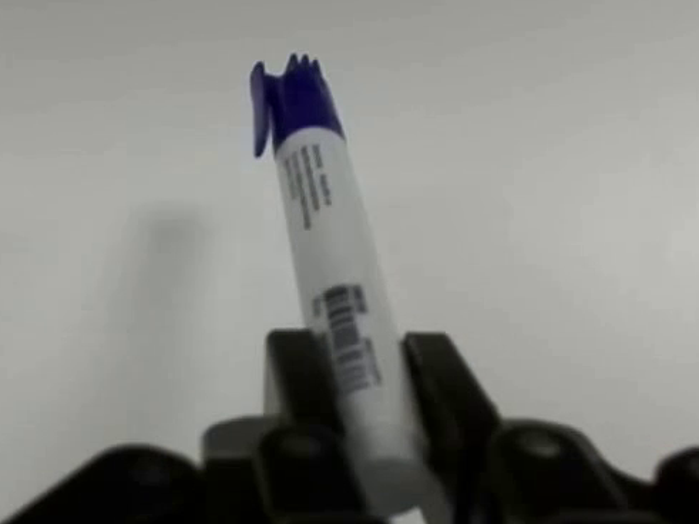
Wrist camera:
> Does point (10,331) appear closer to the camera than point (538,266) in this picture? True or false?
true
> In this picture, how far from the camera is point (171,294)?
305 millimetres
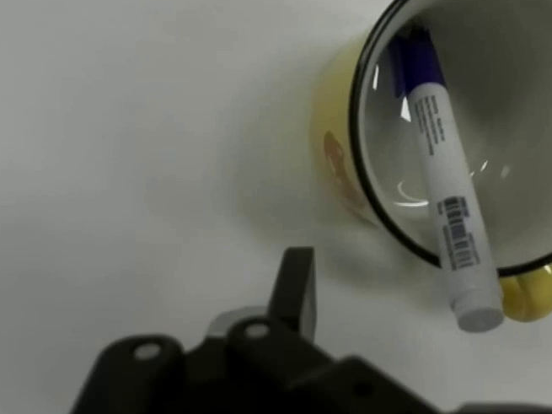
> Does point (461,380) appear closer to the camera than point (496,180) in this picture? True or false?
false
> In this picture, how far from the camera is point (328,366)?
99 millimetres
